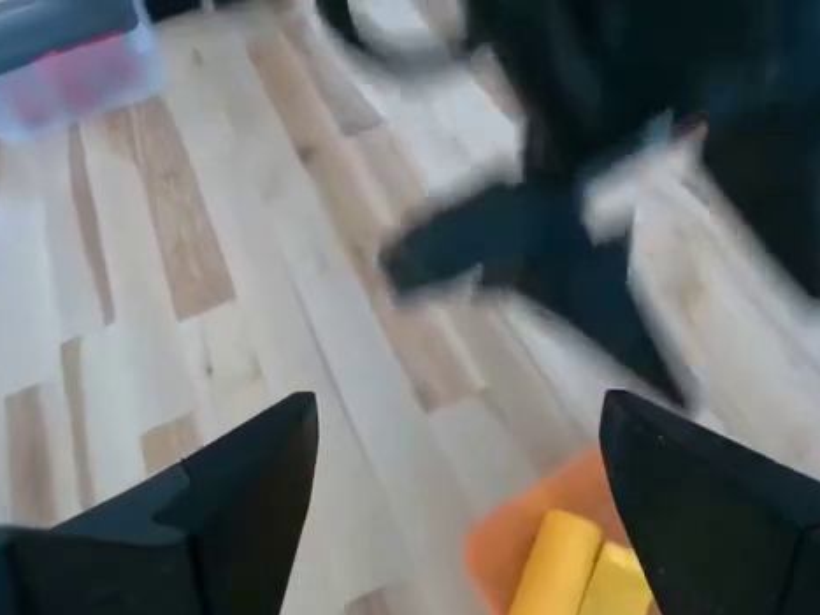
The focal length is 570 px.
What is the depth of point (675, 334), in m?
0.375
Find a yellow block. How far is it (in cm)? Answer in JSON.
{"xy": [569, 536], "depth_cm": 28.2}
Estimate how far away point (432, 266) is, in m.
0.149
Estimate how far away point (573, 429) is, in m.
0.351
